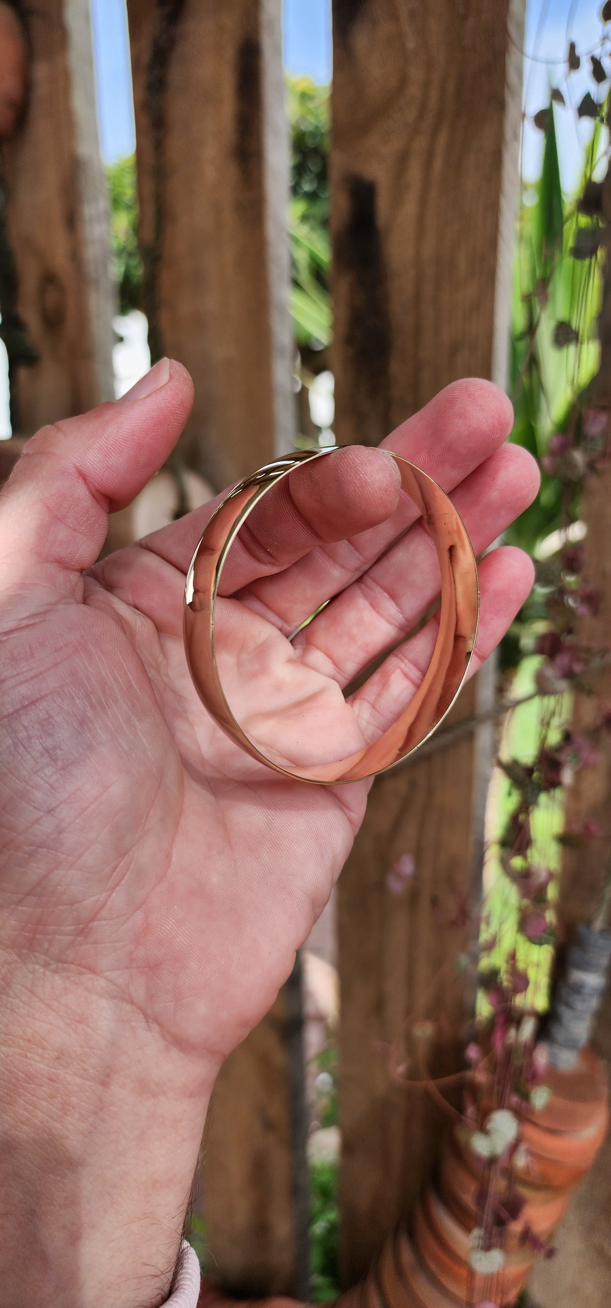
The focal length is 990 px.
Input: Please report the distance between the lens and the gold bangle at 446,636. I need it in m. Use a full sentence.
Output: The distance from the camera to the gold bangle at 446,636 is 0.231 m.
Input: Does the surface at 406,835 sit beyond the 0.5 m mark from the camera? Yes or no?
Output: no
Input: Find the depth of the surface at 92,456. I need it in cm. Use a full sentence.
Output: The camera is separated from the surface at 92,456 by 20.1 cm.
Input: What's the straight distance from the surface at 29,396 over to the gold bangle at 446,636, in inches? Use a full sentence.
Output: The straight-line distance between the surface at 29,396 and the gold bangle at 446,636 is 5.7 in.
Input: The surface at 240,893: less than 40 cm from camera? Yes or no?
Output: yes
